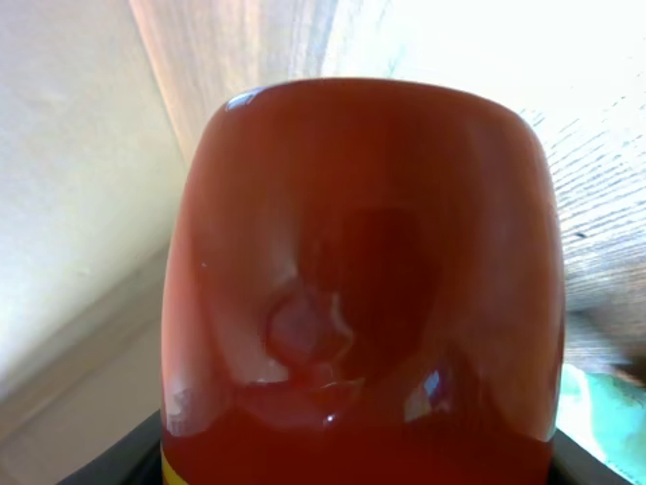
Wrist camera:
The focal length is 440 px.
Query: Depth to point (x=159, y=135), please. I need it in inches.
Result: 24.6
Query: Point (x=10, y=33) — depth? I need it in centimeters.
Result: 35.9
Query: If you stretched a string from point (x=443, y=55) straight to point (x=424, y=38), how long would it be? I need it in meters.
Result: 0.011
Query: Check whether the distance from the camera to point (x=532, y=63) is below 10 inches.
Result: Yes.
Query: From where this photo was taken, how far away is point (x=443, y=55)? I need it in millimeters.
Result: 171
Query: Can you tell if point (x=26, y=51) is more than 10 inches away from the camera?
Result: Yes.
